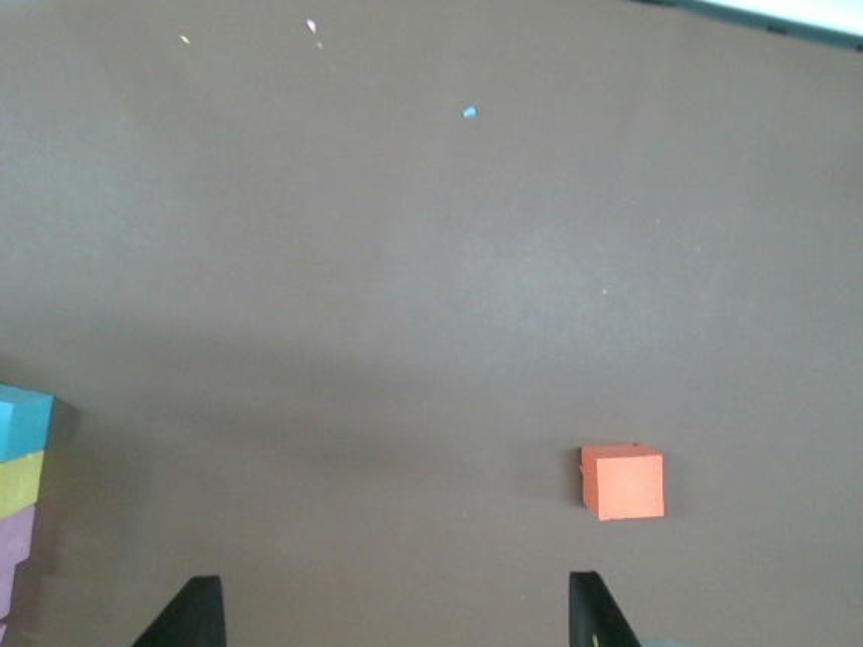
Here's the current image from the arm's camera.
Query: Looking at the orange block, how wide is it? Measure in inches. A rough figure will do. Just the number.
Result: 3
